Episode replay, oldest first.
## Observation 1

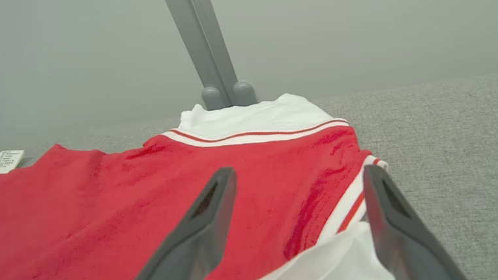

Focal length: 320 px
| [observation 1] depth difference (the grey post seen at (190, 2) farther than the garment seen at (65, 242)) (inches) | 13.2 |
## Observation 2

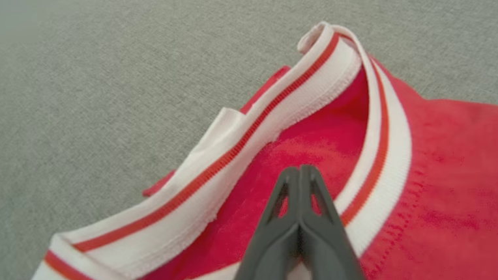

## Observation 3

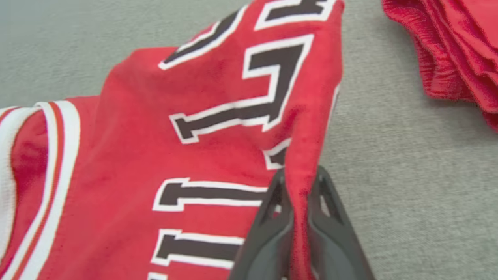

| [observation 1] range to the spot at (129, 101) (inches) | 27.9 |
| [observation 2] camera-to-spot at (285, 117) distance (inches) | 5.0 |
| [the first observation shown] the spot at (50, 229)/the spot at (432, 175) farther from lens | spot at (50, 229) |
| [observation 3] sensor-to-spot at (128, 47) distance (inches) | 10.7 |
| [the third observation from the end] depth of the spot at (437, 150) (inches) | 8.0 |
